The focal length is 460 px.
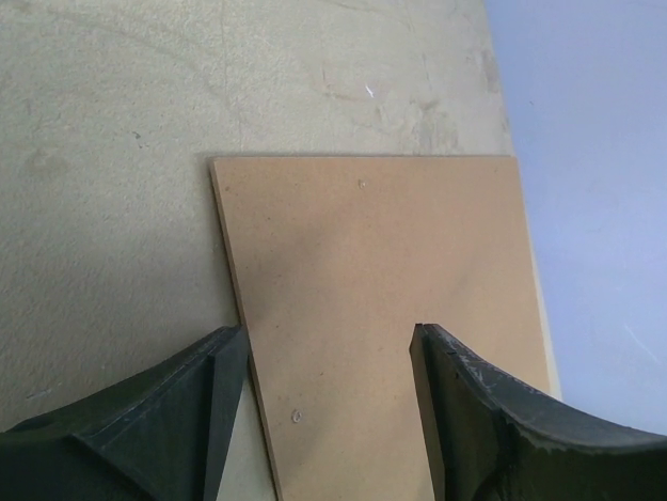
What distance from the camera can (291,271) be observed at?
0.18 metres

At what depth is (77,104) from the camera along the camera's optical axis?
121 millimetres

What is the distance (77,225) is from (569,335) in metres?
0.59

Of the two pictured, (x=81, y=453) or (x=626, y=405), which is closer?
(x=81, y=453)

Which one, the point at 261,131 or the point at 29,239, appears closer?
the point at 29,239

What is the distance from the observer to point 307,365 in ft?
0.59

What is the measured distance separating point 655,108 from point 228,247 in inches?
18.64

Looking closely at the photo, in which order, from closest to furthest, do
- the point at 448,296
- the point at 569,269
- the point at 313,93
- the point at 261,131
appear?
the point at 261,131
the point at 313,93
the point at 448,296
the point at 569,269

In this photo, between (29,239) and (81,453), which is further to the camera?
(29,239)

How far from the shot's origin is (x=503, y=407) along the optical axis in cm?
7.9

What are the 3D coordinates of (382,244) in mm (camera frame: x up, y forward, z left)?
(3, 236, -26)

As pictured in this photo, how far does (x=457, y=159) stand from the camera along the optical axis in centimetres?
33.6

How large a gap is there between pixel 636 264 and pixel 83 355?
1.814 ft

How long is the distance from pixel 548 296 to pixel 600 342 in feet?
0.28

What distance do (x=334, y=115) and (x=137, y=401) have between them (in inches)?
6.50

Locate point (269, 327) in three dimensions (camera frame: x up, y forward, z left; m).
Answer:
(-0.027, 0.165, 0.023)

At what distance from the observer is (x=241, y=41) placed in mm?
173

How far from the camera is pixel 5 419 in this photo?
101 millimetres

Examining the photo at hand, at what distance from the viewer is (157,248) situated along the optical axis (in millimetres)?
135

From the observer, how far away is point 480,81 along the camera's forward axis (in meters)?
0.41

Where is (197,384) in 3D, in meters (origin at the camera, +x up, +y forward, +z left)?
(-0.031, 0.108, 0.032)

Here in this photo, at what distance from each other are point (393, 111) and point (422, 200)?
0.180 feet

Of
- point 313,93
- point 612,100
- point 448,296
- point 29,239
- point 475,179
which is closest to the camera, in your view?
point 29,239
